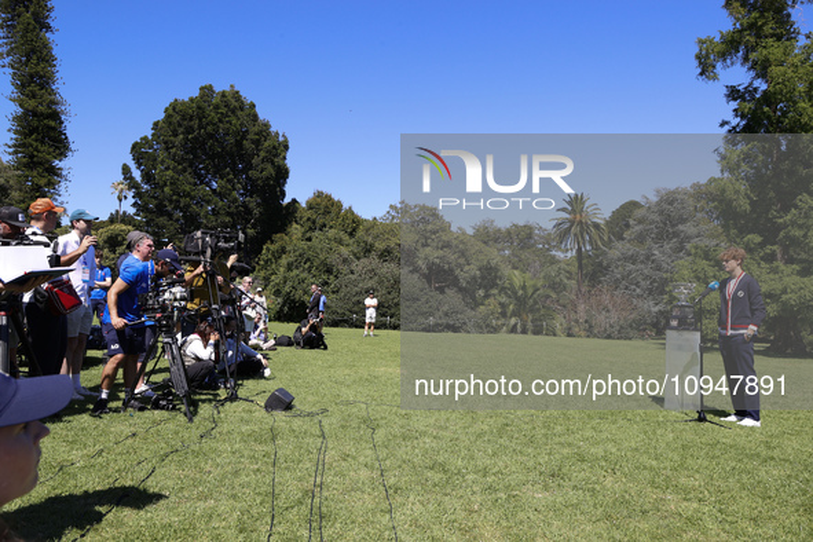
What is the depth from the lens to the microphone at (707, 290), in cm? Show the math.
Edges: (694, 301), (719, 283)
Physical size across the line of sight ≈ 38.7 cm
Size in the image = √((719 − 694)² + (301 − 283)²) = 31 px
Focal length ≈ 560 px
Depth = focal length × physical size ÷ size in the image = 560 × 38.7 ÷ 31 = 699.1 cm
